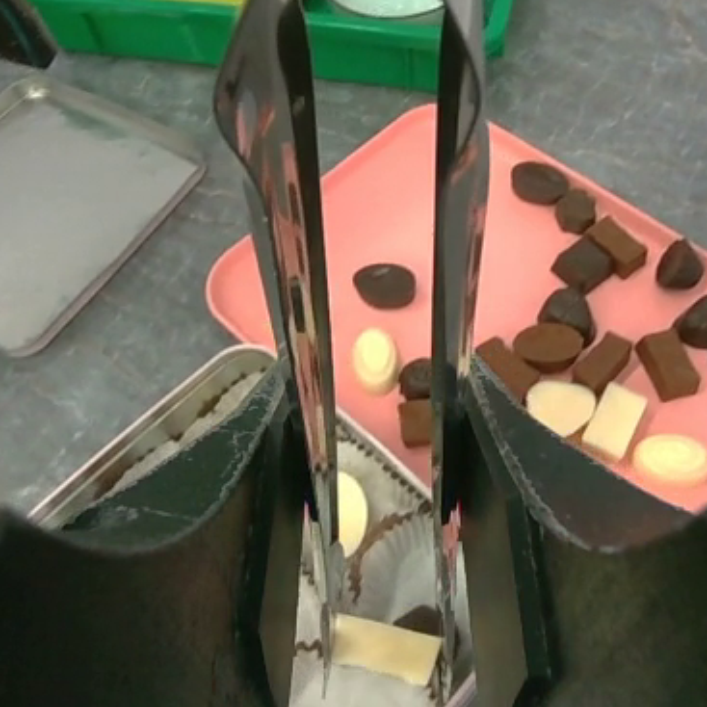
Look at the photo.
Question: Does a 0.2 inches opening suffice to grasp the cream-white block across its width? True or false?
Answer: False.

